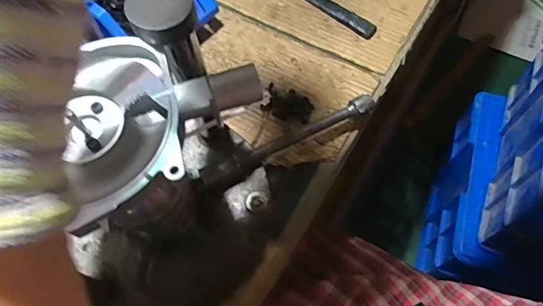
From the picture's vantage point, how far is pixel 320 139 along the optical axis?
42.0cm

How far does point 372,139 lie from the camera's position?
3.760 feet

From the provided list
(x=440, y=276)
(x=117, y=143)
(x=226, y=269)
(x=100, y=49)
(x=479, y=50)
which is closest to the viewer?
(x=117, y=143)

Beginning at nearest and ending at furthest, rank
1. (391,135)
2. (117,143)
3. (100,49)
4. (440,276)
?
(117,143)
(100,49)
(440,276)
(391,135)

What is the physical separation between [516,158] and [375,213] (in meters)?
0.465

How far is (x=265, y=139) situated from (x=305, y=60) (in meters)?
0.110

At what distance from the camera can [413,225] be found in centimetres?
111.2

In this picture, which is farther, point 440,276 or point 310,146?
point 440,276

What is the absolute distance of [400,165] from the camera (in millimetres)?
1139

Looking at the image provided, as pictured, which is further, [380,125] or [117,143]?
[380,125]

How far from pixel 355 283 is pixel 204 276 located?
187mm

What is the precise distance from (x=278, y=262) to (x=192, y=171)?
11.5cm

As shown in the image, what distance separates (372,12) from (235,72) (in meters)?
0.308

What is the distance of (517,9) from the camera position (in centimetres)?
149.1

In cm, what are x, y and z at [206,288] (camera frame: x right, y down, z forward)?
(-5.4, 11.5, 35.4)

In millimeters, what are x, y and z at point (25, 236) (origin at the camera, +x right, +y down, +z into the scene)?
(-60, 21, 107)

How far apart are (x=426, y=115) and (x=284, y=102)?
90.0 cm

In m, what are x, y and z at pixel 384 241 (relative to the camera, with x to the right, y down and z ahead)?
(0.307, 0.239, 1.102)

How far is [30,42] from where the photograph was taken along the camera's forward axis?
101 mm

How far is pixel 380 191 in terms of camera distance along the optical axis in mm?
1140

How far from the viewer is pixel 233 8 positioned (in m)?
0.508

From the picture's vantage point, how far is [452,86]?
1.236m

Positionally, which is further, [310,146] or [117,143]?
[310,146]
